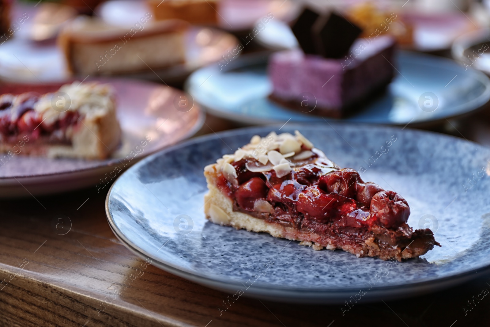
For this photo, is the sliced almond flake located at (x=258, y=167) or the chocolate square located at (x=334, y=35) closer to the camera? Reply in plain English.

Between the sliced almond flake located at (x=258, y=167) and the chocolate square located at (x=334, y=35), the one more in the foreground is the sliced almond flake.

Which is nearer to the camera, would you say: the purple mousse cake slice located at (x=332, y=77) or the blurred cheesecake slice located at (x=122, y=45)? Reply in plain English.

Comparing the purple mousse cake slice located at (x=332, y=77) with the blurred cheesecake slice located at (x=122, y=45), the nearer to the camera is the purple mousse cake slice.

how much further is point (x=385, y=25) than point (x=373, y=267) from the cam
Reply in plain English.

In this image, point (x=385, y=25) is behind point (x=373, y=267) by roughly 0.313 m.

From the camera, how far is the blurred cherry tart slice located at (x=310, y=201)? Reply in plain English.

Measured from the camera, the blurred cherry tart slice located at (x=310, y=201) is 0.373 m away.

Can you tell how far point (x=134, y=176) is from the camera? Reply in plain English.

From the viewpoint of this photo, point (x=134, y=176) is 0.392 m away.

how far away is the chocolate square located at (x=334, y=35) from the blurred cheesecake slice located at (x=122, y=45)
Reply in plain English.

The 3D distance between the blurred cheesecake slice located at (x=122, y=45) and the chocolate square located at (x=334, y=35) comes to 0.204 m.

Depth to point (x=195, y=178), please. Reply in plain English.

The range from the camera to point (x=195, y=178) is 0.415 m.

